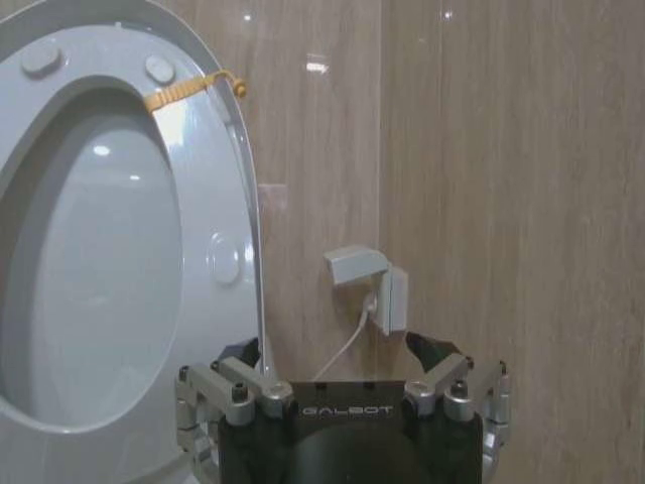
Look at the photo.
* **measured distance the spot at pixel (583, 38) to the spot at pixel (356, 330) (centimeters):** 54
* **lens-to-spot at pixel (141, 52) distance (centimeters):** 42
* **estimated depth of the spot at pixel (40, 273) (centimeters):** 39
* **camera depth of the spot at pixel (606, 88) (centimeters):** 30
